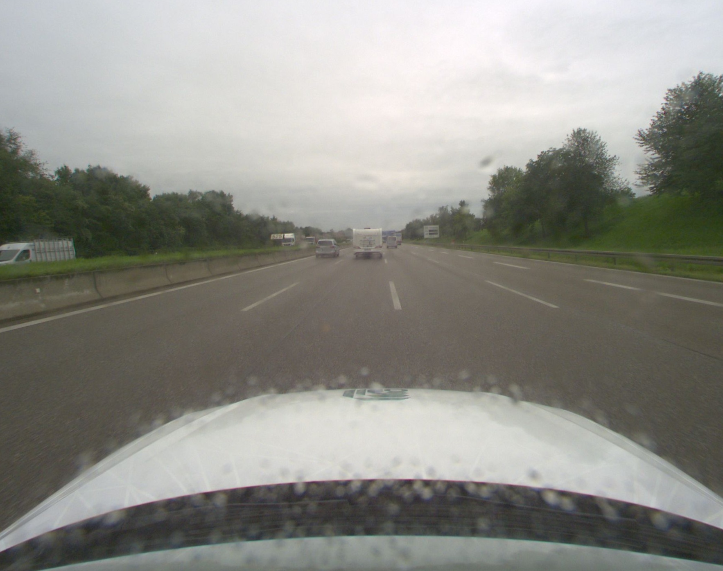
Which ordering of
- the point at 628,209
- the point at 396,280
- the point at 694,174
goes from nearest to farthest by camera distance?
1. the point at 396,280
2. the point at 694,174
3. the point at 628,209

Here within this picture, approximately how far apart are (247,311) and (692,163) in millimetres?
34801

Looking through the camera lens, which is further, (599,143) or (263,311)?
(599,143)

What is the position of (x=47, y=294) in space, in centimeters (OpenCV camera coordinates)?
(-712, 16, 928)

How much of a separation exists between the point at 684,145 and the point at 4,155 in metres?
67.7

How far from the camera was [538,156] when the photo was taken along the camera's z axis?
2093 inches

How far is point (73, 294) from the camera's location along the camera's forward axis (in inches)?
393

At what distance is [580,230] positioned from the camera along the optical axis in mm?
50075

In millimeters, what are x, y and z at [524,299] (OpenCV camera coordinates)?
(4039, 329, 9843)

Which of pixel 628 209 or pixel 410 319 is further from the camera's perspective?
pixel 628 209

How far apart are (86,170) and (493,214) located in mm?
66026

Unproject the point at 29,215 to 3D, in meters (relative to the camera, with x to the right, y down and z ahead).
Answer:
(-35.41, -7.45, 42.68)

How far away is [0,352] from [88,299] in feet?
15.8

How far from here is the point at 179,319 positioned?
7.95 m

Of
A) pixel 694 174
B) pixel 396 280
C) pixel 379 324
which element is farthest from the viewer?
pixel 694 174

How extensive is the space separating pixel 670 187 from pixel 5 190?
62143 millimetres

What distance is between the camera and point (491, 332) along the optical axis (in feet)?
21.2

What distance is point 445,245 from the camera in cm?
7462

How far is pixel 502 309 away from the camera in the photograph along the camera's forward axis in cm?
853

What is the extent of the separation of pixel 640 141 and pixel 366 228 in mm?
26445

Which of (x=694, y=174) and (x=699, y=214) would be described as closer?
(x=694, y=174)

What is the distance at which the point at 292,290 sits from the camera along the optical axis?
12304mm

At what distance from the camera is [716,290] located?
1089 cm
